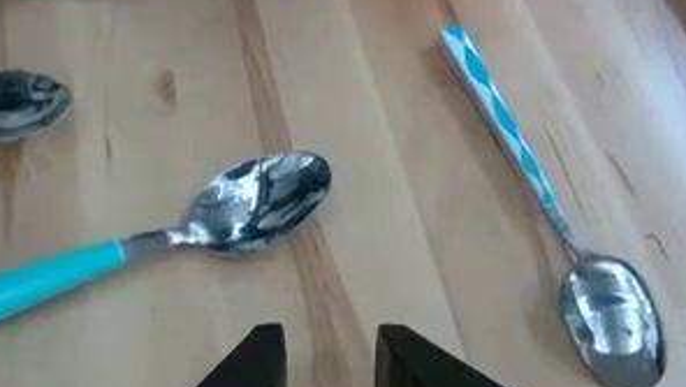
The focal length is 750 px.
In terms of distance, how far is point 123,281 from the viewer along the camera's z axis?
27.5cm

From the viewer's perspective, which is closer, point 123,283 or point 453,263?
point 123,283

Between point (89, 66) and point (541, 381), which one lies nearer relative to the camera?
point (541, 381)

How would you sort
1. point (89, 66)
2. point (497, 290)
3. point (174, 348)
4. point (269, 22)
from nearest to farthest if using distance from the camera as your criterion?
point (174, 348), point (497, 290), point (89, 66), point (269, 22)

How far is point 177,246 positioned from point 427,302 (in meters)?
0.098

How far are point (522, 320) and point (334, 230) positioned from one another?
0.259ft

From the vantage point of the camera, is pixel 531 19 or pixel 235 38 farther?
pixel 531 19

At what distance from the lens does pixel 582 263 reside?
11.84 inches

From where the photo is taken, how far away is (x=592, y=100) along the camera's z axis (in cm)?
35.5

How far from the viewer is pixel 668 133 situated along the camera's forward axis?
0.351 metres

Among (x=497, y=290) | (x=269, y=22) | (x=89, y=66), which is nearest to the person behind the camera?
(x=497, y=290)

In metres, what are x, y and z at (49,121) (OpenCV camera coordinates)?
(-0.122, -0.030, 0.306)

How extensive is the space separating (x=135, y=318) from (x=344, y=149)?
11.3 cm

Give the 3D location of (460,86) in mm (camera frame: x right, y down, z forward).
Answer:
(52, -48, 350)

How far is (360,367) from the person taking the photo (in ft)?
0.888

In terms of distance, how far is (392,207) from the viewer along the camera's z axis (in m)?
0.309

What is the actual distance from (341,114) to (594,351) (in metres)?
0.140

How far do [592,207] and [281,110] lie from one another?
0.447 feet

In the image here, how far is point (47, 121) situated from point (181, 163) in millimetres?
58

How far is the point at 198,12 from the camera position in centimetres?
35.4

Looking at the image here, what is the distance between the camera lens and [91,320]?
0.868 feet

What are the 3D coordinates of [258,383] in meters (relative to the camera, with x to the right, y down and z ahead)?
(-0.009, 0.021, 0.082)

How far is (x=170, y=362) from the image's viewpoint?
0.261 metres
